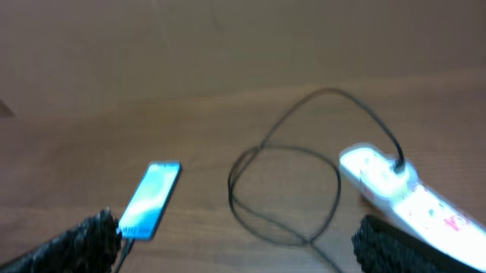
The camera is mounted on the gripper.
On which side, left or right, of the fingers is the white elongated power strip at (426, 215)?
right
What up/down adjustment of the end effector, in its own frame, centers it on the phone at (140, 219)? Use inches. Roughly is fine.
down by 9
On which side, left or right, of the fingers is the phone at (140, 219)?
left
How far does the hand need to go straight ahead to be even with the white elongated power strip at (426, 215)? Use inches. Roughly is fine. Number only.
7
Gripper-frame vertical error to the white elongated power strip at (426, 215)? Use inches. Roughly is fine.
down by 6
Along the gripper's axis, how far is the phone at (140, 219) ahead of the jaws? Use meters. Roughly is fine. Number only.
0.25
